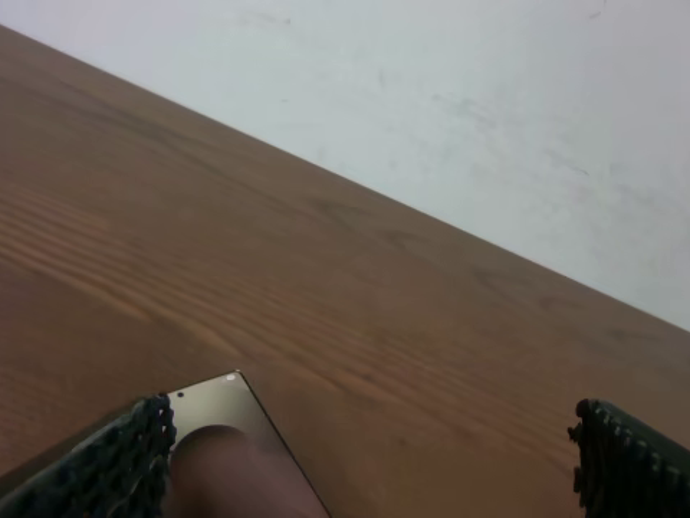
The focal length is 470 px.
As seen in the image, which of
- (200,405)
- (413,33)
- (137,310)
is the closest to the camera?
(200,405)

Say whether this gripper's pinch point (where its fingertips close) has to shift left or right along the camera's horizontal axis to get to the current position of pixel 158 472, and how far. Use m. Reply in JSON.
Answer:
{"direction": "left", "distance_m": 0.043}

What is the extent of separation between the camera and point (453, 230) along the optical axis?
621 mm

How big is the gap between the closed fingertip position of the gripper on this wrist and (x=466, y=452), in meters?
0.26

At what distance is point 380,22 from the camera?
511 mm

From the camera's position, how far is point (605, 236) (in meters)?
0.61

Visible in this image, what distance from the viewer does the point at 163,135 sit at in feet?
1.70

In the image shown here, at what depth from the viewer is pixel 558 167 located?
1.856ft

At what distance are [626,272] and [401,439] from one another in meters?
0.49

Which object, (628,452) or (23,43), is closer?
(628,452)

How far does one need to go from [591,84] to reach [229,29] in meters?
0.42

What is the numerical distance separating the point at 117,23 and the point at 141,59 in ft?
0.14

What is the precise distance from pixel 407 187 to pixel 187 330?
14.48 inches

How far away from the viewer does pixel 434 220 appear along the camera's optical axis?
2.044ft

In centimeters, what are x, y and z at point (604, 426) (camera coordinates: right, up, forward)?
(4.8, -3.1, 8.2)

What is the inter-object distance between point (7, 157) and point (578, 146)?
22.73 inches

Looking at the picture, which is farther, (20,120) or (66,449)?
(20,120)

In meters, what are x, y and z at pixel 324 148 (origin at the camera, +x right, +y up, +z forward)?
(-0.025, 0.138, 0.592)

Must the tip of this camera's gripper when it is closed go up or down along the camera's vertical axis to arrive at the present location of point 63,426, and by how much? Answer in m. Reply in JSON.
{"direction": "down", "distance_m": 0.049}

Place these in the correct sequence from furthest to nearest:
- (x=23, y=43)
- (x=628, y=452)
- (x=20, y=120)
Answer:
(x=23, y=43)
(x=20, y=120)
(x=628, y=452)

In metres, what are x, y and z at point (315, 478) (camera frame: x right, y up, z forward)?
(-0.016, -0.124, 0.266)

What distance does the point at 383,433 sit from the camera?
12.12 inches

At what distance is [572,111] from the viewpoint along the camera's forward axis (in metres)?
0.53

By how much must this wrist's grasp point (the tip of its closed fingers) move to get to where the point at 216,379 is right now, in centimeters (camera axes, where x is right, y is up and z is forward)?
(-8.3, -3.7, 18.7)

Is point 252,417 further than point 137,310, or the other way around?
point 137,310

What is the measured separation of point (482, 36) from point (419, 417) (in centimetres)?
41.1

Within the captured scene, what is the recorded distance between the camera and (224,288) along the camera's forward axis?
364 mm
